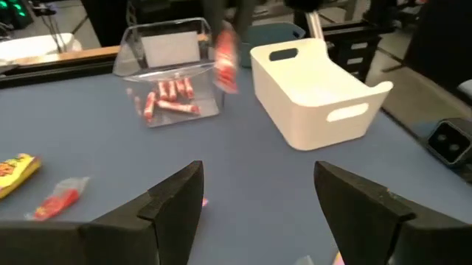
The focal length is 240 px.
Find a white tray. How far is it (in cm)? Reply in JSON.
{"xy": [317, 92], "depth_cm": 43.0}
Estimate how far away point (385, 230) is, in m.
0.062
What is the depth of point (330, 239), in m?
0.239
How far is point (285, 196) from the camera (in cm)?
28.1
